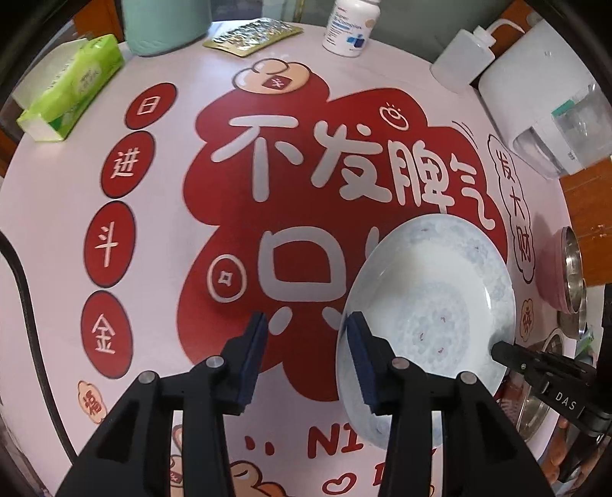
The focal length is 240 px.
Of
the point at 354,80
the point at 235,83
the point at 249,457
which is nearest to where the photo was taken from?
the point at 249,457

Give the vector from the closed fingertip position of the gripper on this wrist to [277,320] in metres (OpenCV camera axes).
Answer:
(-0.016, 0.004, 0.013)

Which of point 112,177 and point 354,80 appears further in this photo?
point 354,80

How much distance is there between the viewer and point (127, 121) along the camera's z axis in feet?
0.471

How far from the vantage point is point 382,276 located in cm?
14.4

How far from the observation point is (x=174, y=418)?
0.387ft

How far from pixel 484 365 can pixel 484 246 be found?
10.7 centimetres

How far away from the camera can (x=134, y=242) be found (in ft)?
0.436

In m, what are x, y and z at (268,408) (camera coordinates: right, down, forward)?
(-0.024, 0.099, 0.132)

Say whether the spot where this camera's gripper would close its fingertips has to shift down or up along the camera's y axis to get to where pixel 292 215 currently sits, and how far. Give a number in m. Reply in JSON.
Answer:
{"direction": "up", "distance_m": 0.064}

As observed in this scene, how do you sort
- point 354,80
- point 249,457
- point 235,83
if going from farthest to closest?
point 354,80 > point 235,83 > point 249,457

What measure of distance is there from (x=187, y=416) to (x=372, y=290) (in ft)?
0.396

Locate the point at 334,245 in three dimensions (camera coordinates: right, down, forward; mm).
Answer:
(20, -9, 159)

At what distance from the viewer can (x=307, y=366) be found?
0.142 metres

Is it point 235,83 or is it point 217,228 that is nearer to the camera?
point 217,228

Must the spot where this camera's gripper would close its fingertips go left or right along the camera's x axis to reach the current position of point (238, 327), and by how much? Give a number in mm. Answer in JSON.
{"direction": "left", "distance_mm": 41}

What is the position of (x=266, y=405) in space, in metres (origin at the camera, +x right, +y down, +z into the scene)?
(-0.025, 0.096, 0.133)

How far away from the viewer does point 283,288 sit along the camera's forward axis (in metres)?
0.148

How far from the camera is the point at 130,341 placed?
12.1 centimetres

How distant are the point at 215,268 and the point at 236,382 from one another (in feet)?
0.283

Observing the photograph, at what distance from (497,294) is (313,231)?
0.556 feet

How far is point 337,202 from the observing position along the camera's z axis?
0.539 ft

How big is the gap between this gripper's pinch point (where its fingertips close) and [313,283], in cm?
2.9

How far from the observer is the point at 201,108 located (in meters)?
0.158

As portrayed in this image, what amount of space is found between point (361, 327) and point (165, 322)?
12.0 cm

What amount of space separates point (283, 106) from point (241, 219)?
11.1 cm
